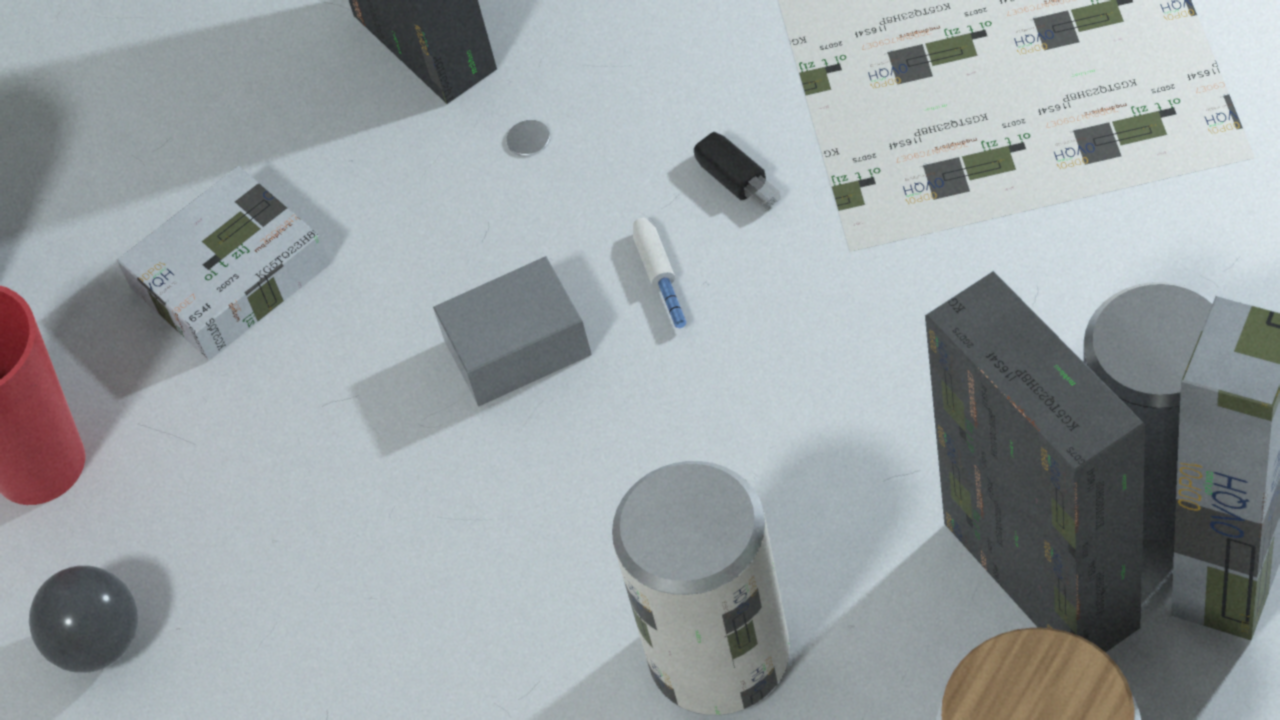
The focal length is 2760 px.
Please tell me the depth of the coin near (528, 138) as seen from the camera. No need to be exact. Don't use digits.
one hundred forty-seven centimetres

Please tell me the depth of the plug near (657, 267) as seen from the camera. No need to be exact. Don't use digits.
one hundred thirty-nine centimetres

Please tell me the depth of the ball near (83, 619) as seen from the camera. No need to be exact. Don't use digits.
one hundred twenty-eight centimetres

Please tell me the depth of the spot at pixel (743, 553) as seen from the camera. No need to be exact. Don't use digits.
one hundred seventeen centimetres

